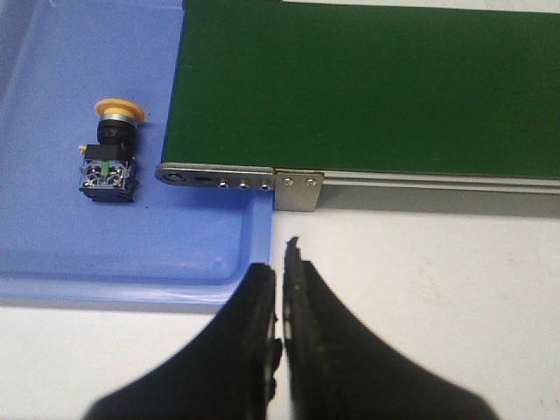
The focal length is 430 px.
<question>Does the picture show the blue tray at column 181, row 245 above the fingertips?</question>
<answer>yes</answer>
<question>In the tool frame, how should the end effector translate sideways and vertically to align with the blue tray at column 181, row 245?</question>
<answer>left: 2.9 inches; down: 3.3 inches</answer>
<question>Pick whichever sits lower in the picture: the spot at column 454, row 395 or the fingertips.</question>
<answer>the spot at column 454, row 395</answer>
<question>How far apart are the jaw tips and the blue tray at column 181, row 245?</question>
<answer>9.0 inches</answer>
